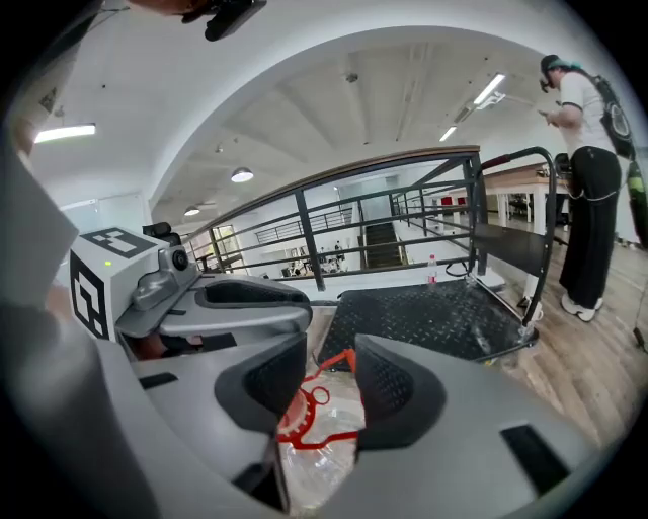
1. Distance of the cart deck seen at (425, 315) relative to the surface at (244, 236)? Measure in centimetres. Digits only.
831.2
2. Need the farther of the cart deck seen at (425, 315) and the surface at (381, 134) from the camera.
surface at (381, 134)
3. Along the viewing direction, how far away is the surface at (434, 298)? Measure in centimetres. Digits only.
69.6
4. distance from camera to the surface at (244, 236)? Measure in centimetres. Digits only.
733.0
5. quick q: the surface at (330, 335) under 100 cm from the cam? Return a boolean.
True
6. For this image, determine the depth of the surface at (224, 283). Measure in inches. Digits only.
5.0
